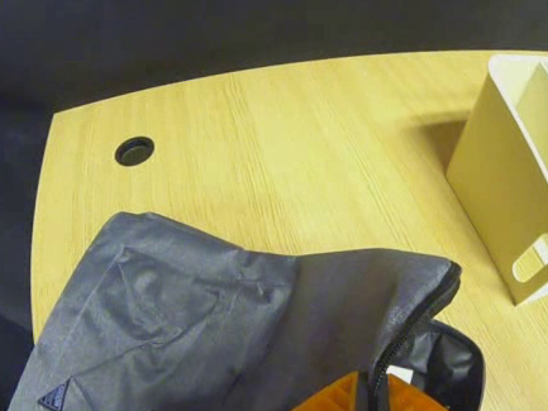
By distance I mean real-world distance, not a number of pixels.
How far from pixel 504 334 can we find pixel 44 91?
0.75m

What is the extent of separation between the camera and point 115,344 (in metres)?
0.36

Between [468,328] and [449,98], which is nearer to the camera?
[468,328]

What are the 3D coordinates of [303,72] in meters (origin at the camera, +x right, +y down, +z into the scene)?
(0.041, -0.258, 0.660)

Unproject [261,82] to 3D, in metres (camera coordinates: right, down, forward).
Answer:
(-0.028, -0.229, 0.644)

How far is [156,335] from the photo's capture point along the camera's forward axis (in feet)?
1.21

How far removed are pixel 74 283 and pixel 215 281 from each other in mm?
168

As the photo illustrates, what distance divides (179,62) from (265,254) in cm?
38.3

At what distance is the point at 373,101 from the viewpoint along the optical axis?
609mm

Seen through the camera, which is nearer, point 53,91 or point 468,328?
point 468,328

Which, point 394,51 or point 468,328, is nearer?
point 468,328

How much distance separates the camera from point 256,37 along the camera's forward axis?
57.9cm

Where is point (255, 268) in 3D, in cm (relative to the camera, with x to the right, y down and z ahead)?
(-2.1, 7.2, 40.7)

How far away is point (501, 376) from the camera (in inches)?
13.50

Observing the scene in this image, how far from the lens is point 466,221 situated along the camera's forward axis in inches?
18.32

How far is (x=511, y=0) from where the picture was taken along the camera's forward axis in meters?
0.55

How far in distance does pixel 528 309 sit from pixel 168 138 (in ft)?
1.79

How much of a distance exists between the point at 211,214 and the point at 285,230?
0.306ft

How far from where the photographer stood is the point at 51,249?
0.47 meters

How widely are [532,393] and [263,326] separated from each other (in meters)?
0.30

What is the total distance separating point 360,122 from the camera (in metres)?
0.58
